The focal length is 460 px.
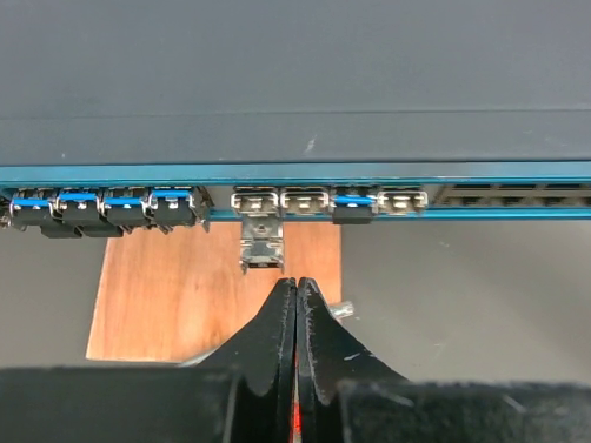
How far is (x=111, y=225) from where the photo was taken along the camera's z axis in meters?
0.15

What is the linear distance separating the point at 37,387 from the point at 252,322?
0.240 ft

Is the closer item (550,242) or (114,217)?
(114,217)

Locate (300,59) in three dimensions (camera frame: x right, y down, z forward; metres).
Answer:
(0.002, -0.050, 0.142)

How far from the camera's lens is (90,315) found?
0.42 metres

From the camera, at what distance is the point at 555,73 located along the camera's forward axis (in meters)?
0.14

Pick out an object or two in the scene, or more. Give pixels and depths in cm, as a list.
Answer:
- wooden block [181,302]: 41.3 cm
- box [287,55]: 14.3 cm

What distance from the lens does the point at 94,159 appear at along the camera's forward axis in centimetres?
13.4

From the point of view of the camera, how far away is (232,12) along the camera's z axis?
0.15 metres

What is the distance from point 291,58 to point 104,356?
0.35 meters

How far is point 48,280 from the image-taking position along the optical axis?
436 millimetres

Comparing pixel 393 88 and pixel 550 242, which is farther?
pixel 550 242

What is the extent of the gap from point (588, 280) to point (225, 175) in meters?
0.41

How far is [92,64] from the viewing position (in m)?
0.14

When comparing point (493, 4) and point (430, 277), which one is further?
point (430, 277)

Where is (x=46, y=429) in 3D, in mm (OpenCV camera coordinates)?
(-18, 15, 32)

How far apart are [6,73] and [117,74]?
3.6 centimetres

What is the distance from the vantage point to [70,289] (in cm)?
43.1
